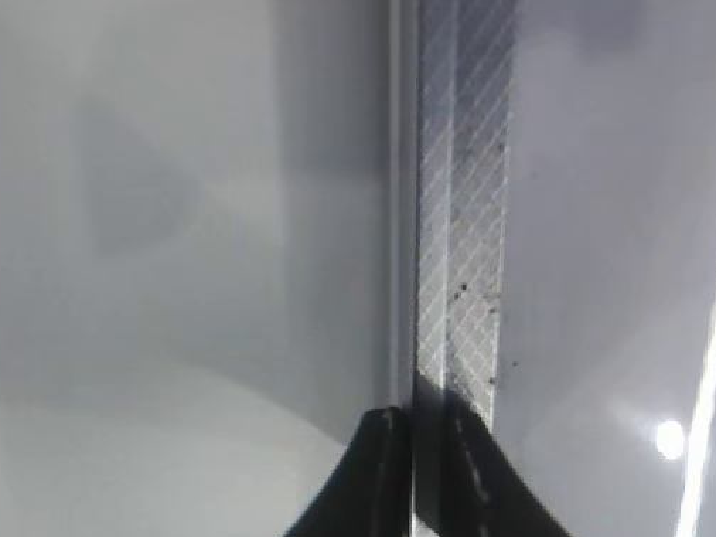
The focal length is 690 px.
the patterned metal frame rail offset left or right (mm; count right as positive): 6
